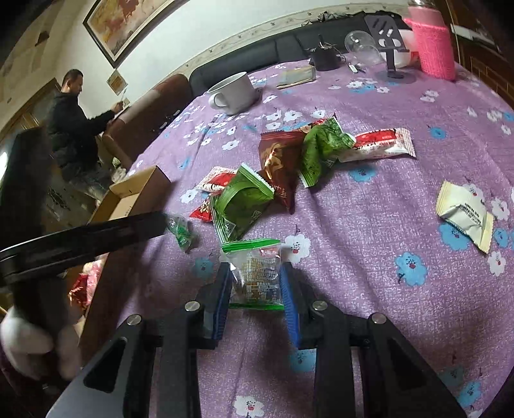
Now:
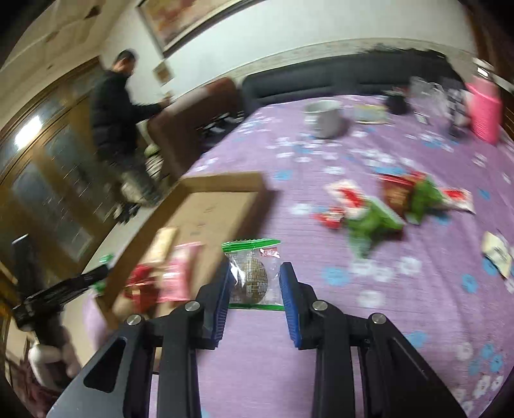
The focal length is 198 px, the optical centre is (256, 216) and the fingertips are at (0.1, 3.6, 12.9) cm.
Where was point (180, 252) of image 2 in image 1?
[99, 258]
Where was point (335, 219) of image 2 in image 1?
[207, 201]
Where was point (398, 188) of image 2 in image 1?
[272, 145]
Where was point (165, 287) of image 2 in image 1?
[88, 291]
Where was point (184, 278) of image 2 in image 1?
[96, 282]
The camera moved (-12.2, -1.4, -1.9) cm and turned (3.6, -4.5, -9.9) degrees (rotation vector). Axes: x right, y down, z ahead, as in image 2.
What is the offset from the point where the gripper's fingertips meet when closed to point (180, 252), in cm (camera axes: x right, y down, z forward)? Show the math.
In image 1: (99, 258)
Lens distortion: too large to triangulate
Depth by eye ≈ 25.6 cm
Right of the camera ≈ -10.5 cm
Down from the camera ≈ 5.0 cm
From the fingertips = (right, down, depth) − fingertips = (-10.5, 5.0, 25.6) − (0.1, 3.6, 12.9) = (-10.6, 1.4, 12.7) cm
Between the fingers? no
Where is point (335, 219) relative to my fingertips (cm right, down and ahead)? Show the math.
In image 1: (207, 201)
Lens distortion: small
Corrected for the turn = (207, 201) rotated by (-3.6, 4.5, 9.9) degrees = (225, 207)
Shift in x = 225 − 335 = -110 px
Pixels from centre = 225 − 256 = -31 px
Depth = (focal length × move right − pixels from centre × move ahead) / shift = (198 × (-12.2) − (-31) × (-1.9)) / (-110) = (-2415.6 − 58.9) / (-110) = -2474.5 / (-110) = 22.5 cm
Right of the camera ≈ 9.6 cm
Down from the camera ≈ 0.4 cm
From the fingertips = (right, down, depth) − fingertips = (9.6, 0.4, 22.5) − (0.1, 3.6, 12.9) = (9.5, -3.2, 9.6) cm
Between the fingers? no
